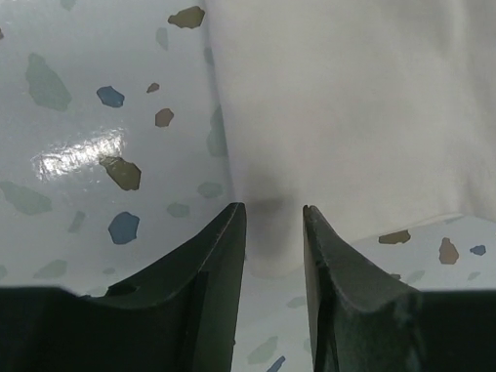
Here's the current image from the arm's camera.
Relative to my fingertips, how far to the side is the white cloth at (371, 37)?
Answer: Looks like 42mm to the right.
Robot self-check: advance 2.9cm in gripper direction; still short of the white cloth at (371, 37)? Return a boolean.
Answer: True
